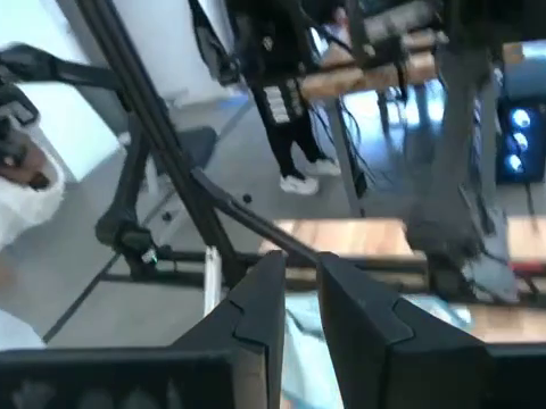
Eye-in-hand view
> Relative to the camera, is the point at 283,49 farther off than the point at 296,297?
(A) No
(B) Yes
(B) Yes
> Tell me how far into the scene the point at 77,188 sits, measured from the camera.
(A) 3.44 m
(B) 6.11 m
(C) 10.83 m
(A) 3.44 m
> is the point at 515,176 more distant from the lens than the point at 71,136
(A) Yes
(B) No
(B) No
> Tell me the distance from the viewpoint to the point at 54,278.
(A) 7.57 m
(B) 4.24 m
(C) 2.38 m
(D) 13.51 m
(C) 2.38 m
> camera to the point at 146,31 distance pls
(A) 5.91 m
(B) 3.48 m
(B) 3.48 m
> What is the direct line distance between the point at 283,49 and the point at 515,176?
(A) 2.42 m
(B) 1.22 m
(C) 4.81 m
(B) 1.22 m
